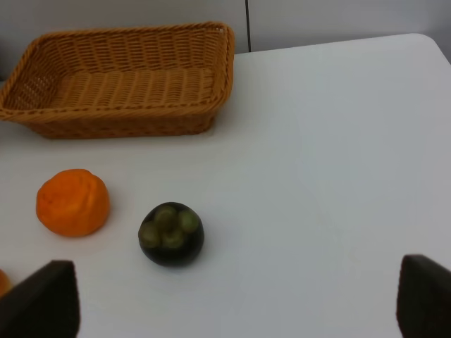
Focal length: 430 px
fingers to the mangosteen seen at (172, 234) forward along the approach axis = 23.6 cm
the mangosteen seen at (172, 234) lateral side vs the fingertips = Left
